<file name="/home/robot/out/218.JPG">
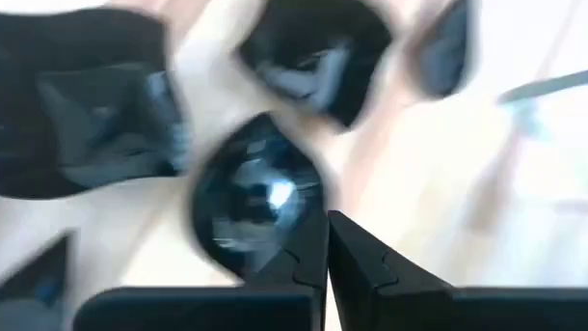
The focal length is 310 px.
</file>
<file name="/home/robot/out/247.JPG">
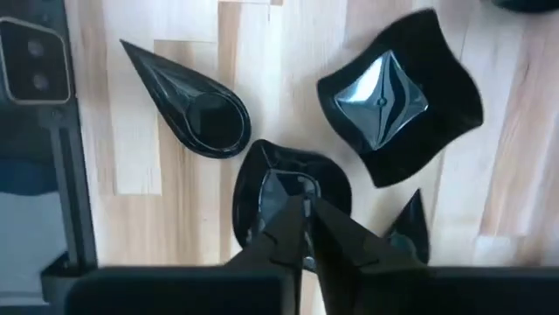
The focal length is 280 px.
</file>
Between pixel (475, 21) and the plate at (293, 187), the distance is 17.5 cm.
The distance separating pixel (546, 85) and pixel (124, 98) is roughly 31.3 cm.
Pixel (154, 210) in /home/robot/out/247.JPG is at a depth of 22.1 cm.
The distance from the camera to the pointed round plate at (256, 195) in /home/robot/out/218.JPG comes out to 18.7 cm.
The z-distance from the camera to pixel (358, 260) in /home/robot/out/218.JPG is 7.0 cm.
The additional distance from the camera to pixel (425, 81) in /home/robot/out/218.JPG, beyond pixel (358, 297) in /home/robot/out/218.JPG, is 18.6 cm.
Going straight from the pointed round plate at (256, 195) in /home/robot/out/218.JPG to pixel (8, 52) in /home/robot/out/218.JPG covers 14.0 cm.
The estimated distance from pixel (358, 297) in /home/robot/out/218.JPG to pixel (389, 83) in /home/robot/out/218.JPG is 21.3 cm.
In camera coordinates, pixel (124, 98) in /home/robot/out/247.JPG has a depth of 20.0 cm.
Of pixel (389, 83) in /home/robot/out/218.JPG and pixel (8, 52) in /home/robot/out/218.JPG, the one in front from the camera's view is pixel (8, 52) in /home/robot/out/218.JPG.
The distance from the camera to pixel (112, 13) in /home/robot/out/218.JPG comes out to 16.3 cm.
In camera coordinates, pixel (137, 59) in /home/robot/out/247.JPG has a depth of 17.3 cm.
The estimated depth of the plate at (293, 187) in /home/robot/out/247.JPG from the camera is 19.1 cm.
